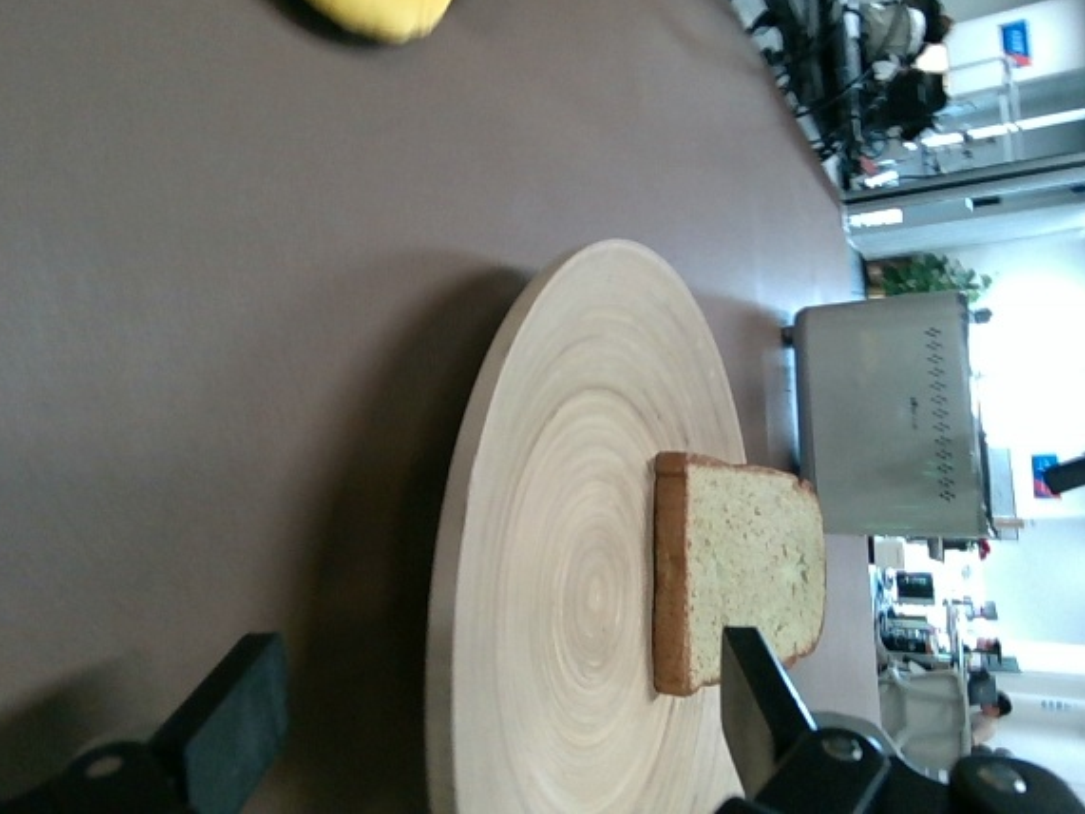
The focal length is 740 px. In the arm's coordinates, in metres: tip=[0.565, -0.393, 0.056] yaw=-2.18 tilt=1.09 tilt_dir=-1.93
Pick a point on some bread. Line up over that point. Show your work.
Bread: pixel (749, 569)
Spot straight below the gripper: (454, 638)
Offset right in the picture ≈ 0.264 m
Offset up in the picture ≈ -0.018 m (measured parallel to the ground, though from here the point appears above the landing spot)
Picture right, in the arm's axes = (cos(yaw), sin(yaw)) = (cos(-2.18), sin(-2.18)) = (-0.572, -0.820)
Picture up, in the arm's axes = (-sin(yaw), cos(yaw)) = (0.820, -0.572)
Move = offset right × picture right + offset up × picture up = 0.264 × (-0.572, -0.820) + (-0.018) × (0.820, -0.572) = (-0.166, -0.206) m
Target = tip + move = (0.565, -0.393) + (-0.166, -0.206) = (0.399, -0.599) m
Distance to move = √((-0.166)² + (-0.206)²) = 0.265 m
Lined up already (within 0.02 m)? 0.265 ≥ 0.02, so no
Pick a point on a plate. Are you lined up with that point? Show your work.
Plate: pixel (567, 529)
Spot straight below the gripper: (454, 638)
Offset right in the picture ≈ 0.118 m
Offset up in the picture ≈ 0.014 m
Picture right, in the arm's axes = (cos(yaw), sin(yaw)) = (cos(-2.18), sin(-2.18)) = (-0.572, -0.820)
Picture up, in the arm's axes = (-sin(yaw), cos(yaw)) = (0.820, -0.572)
Move = offset right × picture right + offset up × picture up = 0.118 × (-0.572, -0.820) + 0.014 × (0.820, -0.572) = (-0.056, -0.105) m
Target = tip + move = (0.565, -0.393) + (-0.056, -0.105) = (0.509, -0.498) m
Distance to move = √((-0.056)² + (-0.105)²) = 0.119 m
Lined up (within 0.02 m)? 0.119 ≥ 0.02, so no
